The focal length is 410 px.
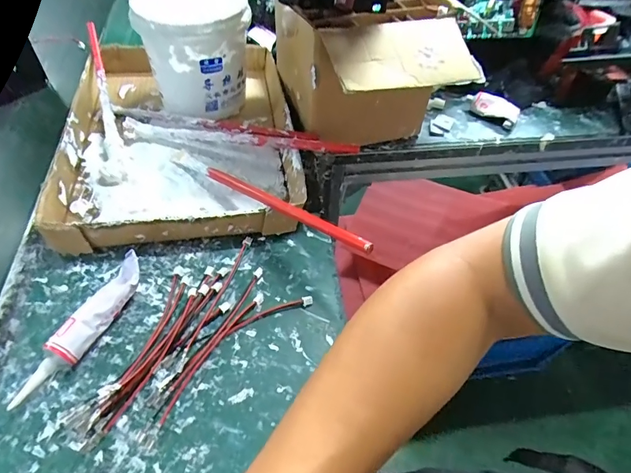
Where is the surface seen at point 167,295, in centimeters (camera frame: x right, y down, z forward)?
(-12.7, 5.0, 35.1)

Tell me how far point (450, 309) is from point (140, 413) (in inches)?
8.88

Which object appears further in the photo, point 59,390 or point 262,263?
point 262,263

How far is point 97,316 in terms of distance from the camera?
0.316m

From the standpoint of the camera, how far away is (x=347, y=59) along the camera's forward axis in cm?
34.6

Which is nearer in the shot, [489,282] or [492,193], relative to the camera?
[489,282]

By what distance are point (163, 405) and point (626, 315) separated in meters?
0.290

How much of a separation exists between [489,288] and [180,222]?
0.846ft

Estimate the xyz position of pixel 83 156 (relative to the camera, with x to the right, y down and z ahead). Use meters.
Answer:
(-0.257, -0.088, 0.453)

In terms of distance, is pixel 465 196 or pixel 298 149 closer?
pixel 298 149

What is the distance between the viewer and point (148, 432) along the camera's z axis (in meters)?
0.284

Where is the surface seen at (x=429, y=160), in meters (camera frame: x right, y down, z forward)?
(0.140, -0.093, 0.503)

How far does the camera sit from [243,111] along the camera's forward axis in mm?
534

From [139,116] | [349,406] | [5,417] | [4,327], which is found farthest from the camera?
[139,116]

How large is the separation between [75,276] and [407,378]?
0.975 ft

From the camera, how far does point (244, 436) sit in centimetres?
28.5

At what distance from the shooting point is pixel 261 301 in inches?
13.71

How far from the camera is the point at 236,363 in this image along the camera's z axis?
31.7 centimetres

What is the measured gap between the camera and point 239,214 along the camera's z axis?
0.368m

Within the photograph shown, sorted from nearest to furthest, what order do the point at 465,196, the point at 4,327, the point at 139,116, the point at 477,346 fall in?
the point at 477,346 < the point at 4,327 < the point at 139,116 < the point at 465,196

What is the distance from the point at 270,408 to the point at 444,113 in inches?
16.26

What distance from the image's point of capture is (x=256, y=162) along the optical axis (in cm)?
45.9

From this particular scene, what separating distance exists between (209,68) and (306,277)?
26.2 centimetres
